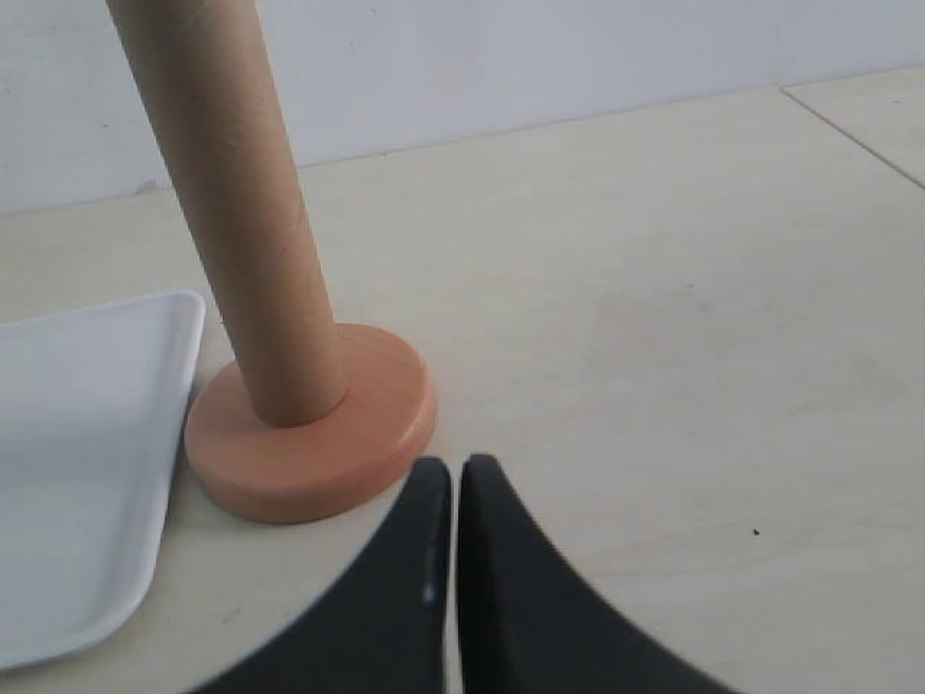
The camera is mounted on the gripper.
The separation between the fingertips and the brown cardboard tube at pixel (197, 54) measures 198 mm.
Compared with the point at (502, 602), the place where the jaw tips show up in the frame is higher.
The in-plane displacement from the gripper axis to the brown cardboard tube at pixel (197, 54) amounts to 88 mm to the left and 71 mm up.
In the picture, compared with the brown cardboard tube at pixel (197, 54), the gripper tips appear lower.
